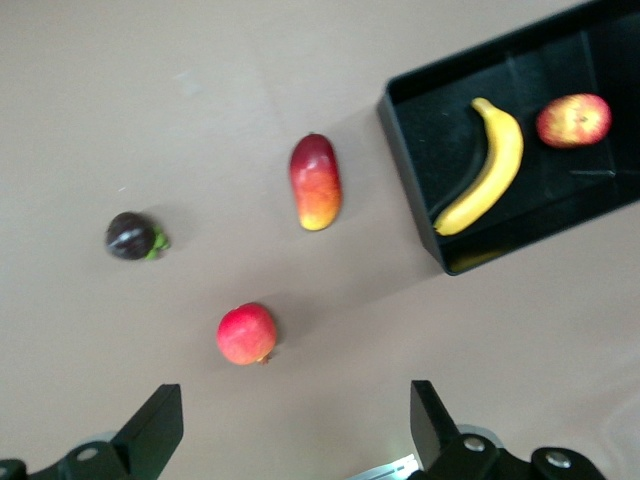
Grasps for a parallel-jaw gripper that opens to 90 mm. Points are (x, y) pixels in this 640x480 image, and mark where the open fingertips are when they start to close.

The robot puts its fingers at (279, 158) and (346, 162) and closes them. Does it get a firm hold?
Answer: Yes

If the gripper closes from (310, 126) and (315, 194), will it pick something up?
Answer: No

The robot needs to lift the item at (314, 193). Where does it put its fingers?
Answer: [[284, 188], [345, 175]]

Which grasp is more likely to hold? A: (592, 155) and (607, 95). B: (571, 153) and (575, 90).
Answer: B

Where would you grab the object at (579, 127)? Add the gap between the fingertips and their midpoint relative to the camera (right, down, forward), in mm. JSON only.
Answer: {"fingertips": [[568, 88], [570, 154]], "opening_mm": 85, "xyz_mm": [326, -162, 508]}

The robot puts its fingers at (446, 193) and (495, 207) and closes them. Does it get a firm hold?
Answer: No

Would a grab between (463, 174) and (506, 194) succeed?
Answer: Yes

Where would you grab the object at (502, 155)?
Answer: [[467, 172], [510, 184]]

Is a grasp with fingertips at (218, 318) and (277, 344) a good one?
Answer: Yes

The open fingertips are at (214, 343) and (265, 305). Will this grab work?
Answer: Yes

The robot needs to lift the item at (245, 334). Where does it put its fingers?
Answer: [[215, 325], [279, 340]]

